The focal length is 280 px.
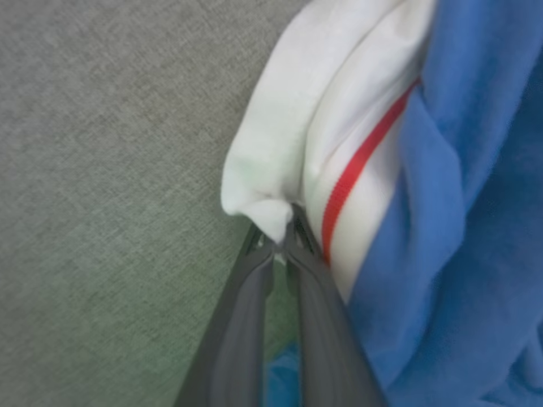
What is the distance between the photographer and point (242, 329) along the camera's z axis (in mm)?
62

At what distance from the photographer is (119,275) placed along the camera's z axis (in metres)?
0.088

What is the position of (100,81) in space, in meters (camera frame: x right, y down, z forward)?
(-0.050, -0.036, 0.077)

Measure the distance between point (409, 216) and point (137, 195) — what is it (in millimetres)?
80

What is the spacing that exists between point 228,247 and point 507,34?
0.101m

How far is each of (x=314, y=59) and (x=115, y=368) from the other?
0.397 feet

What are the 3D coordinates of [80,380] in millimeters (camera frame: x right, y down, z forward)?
(-66, 61, 93)

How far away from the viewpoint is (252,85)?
83mm

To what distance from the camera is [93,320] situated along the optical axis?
8.9 centimetres

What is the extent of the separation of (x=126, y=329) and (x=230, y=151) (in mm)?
69

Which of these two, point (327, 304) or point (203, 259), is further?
point (203, 259)

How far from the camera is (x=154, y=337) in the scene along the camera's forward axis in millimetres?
94

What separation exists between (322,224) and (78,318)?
85 mm

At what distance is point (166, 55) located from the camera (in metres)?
0.079

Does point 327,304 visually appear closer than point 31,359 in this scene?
Yes

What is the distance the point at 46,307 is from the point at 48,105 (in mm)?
64

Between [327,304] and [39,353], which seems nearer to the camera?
[327,304]

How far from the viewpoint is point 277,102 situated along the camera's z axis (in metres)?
0.082

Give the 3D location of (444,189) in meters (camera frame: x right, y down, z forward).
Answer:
(0.047, -0.004, 0.074)

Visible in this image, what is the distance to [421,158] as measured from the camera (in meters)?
0.072

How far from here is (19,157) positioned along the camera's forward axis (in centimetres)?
7.8
